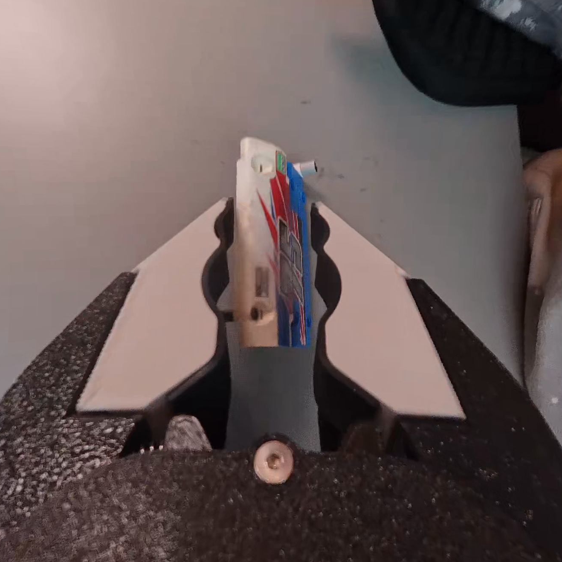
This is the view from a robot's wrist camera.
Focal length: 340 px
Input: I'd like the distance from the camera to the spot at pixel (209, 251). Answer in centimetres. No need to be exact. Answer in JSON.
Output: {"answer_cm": 10}
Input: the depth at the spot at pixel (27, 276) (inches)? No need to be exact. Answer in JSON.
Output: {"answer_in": 5}
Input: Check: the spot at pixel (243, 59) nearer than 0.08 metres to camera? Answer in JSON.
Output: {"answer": false}
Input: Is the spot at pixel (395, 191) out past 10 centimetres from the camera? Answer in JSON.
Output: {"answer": true}
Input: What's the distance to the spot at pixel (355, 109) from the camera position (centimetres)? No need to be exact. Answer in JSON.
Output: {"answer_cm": 21}
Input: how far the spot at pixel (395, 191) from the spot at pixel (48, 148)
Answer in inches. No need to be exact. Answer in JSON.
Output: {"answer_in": 7}
